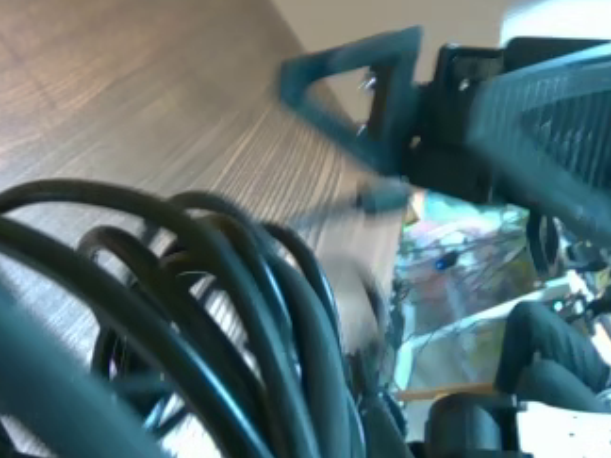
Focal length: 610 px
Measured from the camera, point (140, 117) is 50.5 centimetres away.
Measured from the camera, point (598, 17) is 21.9 centimetres away.
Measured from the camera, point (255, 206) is 59.2 centimetres away.
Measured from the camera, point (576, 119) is 17.0 centimetres away.
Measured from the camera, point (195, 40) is 62.3 centimetres away.
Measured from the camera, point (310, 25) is 84.4 centimetres away.
